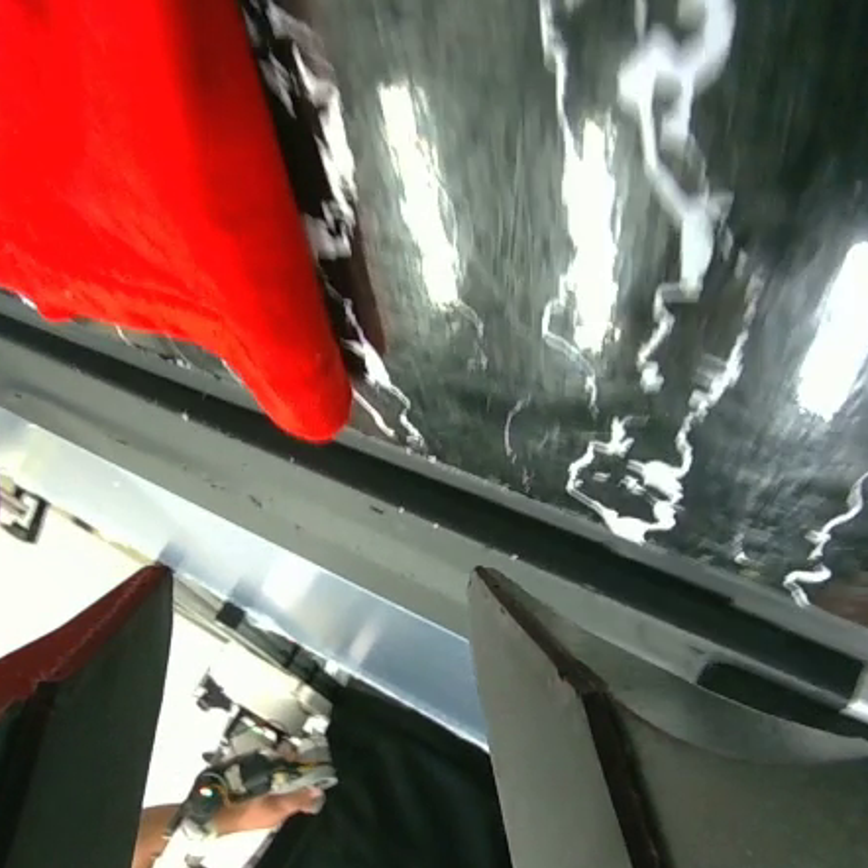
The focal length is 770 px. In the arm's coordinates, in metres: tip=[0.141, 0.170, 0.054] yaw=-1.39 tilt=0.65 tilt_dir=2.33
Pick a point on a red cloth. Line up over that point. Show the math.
Red cloth: pixel (73, 156)
Going straight down, the gripper lands at: (443, 384)
Error right in the image ≈ -0.076 m
Error up in the image ≈ 0.036 m
Image right, in the arm's axes = (cos(yaw), sin(yaw)) = (cos(-1.39), sin(-1.39)) = (0.180, -0.984)
Image up, in the arm's axes = (-sin(yaw), cos(yaw)) = (0.984, 0.180)
Move = error right * image right + error up * image up = -0.076 * (0.180, -0.984) + 0.036 * (0.984, 0.180) = (0.022, 0.081) m
Target = tip + move = (0.141, 0.170) + (0.022, 0.081) = (0.163, 0.251) m
Distance to move = sqrt(0.022^2 + 0.081^2) = 0.084 m
Already lined up (within 0.02 m)? 0.084 >= 0.02, so no
